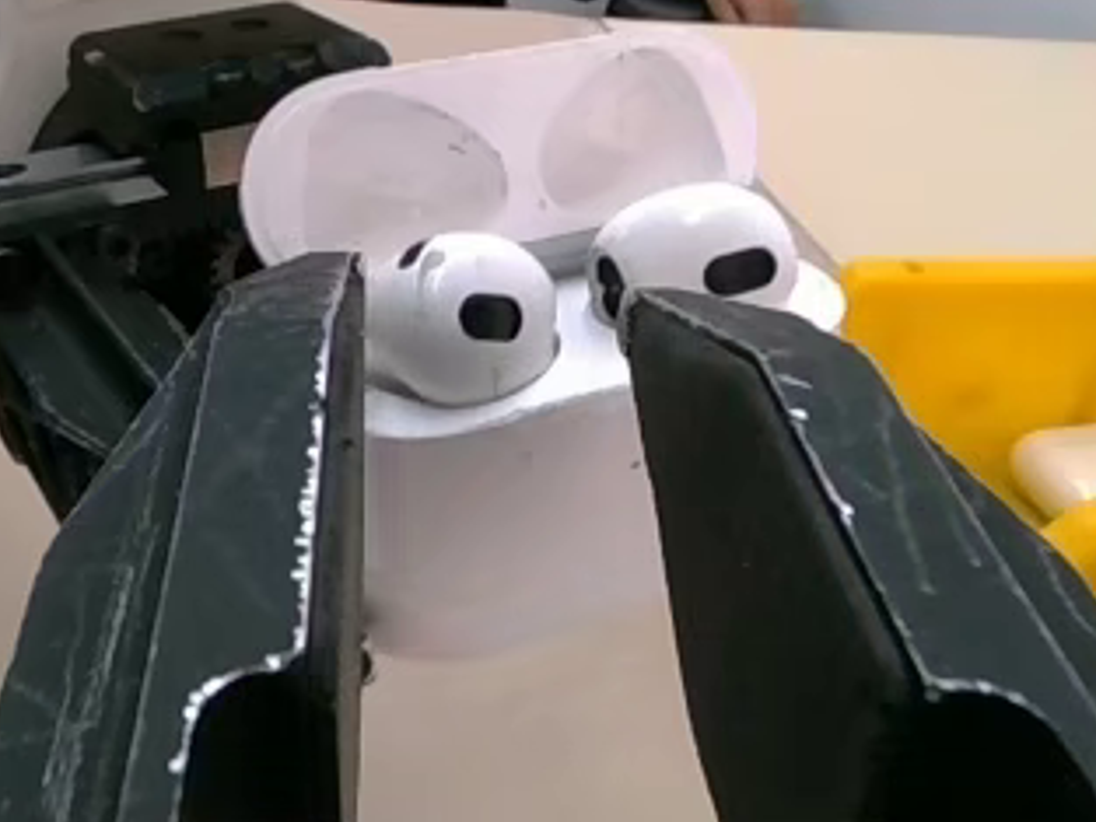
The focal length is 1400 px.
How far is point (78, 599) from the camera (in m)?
0.06
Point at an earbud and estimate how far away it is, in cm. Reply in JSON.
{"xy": [463, 330], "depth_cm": 11.6}
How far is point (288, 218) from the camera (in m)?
0.13
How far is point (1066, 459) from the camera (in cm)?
41.5
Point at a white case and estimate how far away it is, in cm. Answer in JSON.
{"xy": [509, 508], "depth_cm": 12.4}
